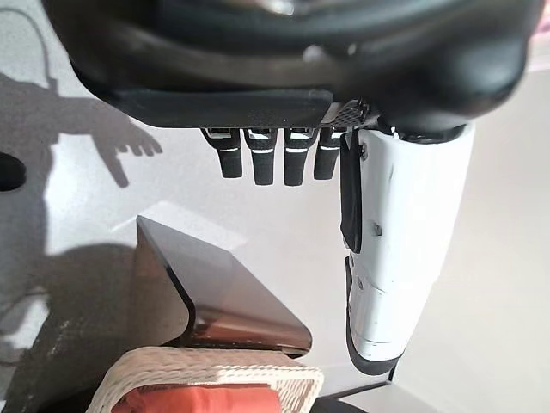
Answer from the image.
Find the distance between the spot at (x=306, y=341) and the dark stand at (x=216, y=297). 18.6 cm or so.
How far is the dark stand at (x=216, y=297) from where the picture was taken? I'd say 41.6 cm.
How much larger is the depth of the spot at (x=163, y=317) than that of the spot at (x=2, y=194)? Just about 21.1 cm.
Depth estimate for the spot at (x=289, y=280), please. 95.3 cm or so.
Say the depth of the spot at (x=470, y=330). 120.3 cm or so.
